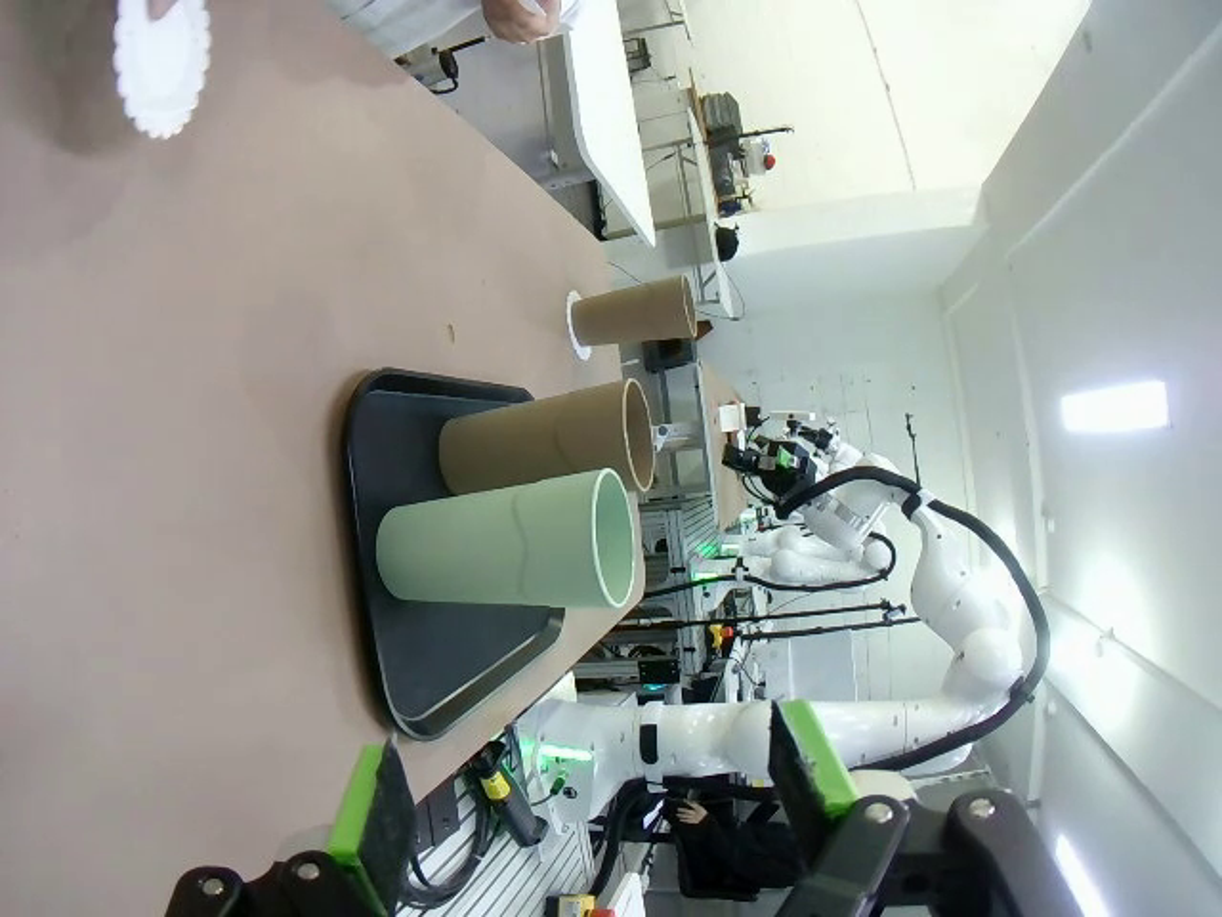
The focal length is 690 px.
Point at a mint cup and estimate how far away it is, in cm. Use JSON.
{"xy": [548, 543], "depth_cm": 38.7}
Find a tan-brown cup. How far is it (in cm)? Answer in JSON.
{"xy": [596, 428], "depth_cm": 47.9}
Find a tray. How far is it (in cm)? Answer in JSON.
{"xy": [440, 654], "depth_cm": 51.8}
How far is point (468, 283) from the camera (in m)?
0.645
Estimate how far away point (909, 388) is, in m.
4.646
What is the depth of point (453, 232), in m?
0.616
